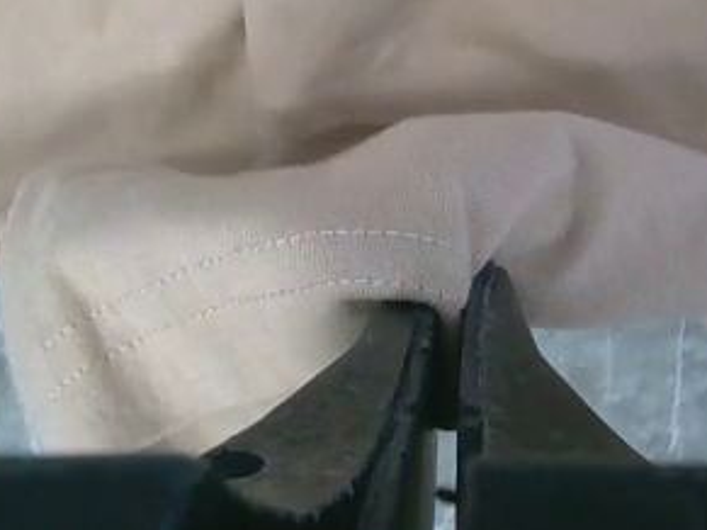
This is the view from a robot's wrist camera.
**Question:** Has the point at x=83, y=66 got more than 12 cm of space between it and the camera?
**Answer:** Yes.

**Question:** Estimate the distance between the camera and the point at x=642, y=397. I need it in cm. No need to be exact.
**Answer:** 30 cm.

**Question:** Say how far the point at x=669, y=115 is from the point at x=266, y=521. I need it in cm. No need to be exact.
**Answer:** 24 cm.

